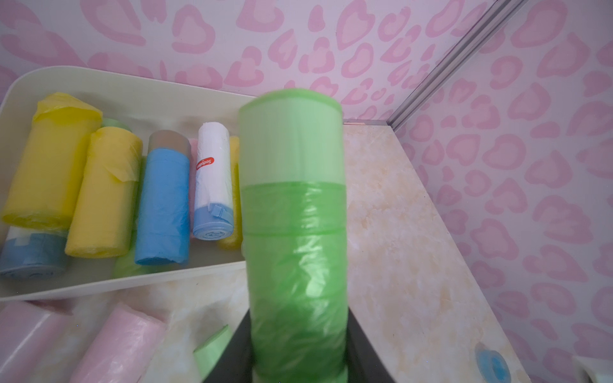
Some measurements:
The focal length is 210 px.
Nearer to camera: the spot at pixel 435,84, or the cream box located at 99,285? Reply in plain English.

Of the spot at pixel 435,84 and the cream box located at 99,285, the shallower in depth is the cream box located at 99,285.

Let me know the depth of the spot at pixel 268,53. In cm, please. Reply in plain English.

The spot at pixel 268,53 lies at roughly 36.5 cm from the camera.

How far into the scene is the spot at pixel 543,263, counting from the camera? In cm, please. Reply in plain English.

From the lens, the spot at pixel 543,263 is about 42.9 cm away.

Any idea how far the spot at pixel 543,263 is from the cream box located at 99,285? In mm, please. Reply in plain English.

Measured point to point, the spot at pixel 543,263 and the cream box located at 99,285 are 712 mm apart.

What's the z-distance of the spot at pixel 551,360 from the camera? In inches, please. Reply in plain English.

The distance between the lens and the spot at pixel 551,360 is 17.0 in.

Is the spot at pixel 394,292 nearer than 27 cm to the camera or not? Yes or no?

no

